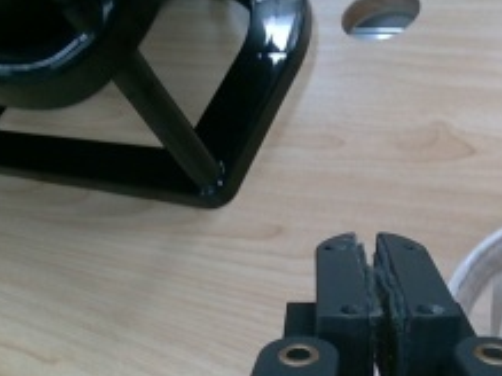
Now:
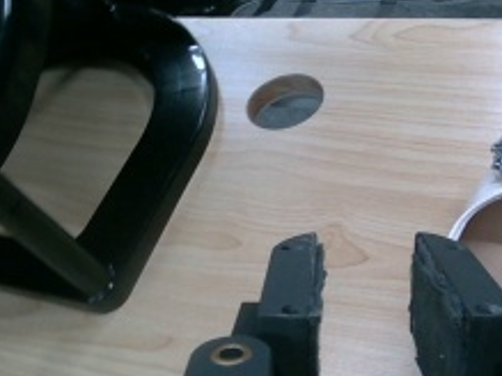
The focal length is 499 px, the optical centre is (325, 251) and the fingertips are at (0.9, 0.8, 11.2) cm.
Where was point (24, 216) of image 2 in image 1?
[154, 98]
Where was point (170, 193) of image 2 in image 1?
[272, 100]
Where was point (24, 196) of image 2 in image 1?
[156, 77]
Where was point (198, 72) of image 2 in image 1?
out of view
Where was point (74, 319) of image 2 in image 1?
[185, 215]
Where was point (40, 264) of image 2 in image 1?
[160, 151]
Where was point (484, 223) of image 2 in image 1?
out of view
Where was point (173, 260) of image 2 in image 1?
[277, 160]
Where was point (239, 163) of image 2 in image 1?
[338, 72]
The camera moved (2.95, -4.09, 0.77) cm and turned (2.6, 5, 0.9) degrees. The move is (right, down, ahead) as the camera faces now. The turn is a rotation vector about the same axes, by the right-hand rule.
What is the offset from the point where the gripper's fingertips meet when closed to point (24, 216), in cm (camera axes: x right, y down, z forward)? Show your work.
In image 1: (154, 98)
Lens distortion: small
With the camera's turn undone = (154, 98) rotated by (-2.6, -5, -0.9) degrees = (104, 121)
Disparity in y = 121 - 216 = -95 px
Pixels from centre = 121 - 251 = -130 px
Depth = (focal length × move down - pixels from centre × move ahead) / disparity = (499 × (-4.09) - (-130) × 0.77) / (-95) = (-2040.91 - (-100.1)) / (-95) = -1940.81 / (-95) = 20.4 cm
Right of the camera = (x - centre x) × depth / focal length = (24 - 325) × 20.4 / 499 = -12.3 cm
Down from the camera = (y - centre y) × depth / focal length = (216 - 251) × 20.4 / 499 = -1.4 cm
From the fingertips = (right, down, depth) - fingertips = (-12.3, -1.4, 20.4) - (0.9, 0.8, 11.2) = (-13.2, -2.2, 9.2) cm
If I closed now, would that point be between the fingertips? no
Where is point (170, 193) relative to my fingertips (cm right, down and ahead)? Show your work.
In image 1: (272, 100)
Lens distortion: small
With the camera's turn undone = (272, 100) rotated by (-2.6, -5, -0.9) degrees = (226, 124)
Disparity in y = 124 - 193 = -69 px
Pixels from centre = 124 - 251 = -127 px
Depth = (focal length × move down - pixels from centre × move ahead) / disparity = (499 × (-4.09) - (-127) × 0.77) / (-69) = (-2040.91 - (-97.79)) / (-69) = -1943.12 / (-69) = 28.2 cm
Right of the camera = (x - centre x) × depth / focal length = (170 - 325) × 28.2 / 499 = -8.8 cm
Down from the camera = (y - centre y) × depth / focal length = (193 - 251) × 28.2 / 499 = -3.3 cm
From the fingertips = (right, down, depth) - fingertips = (-8.8, -3.3, 28.2) - (0.9, 0.8, 11.2) = (-9.7, -4.1, 17.0) cm
If I closed now, would that point be between the fingertips? no
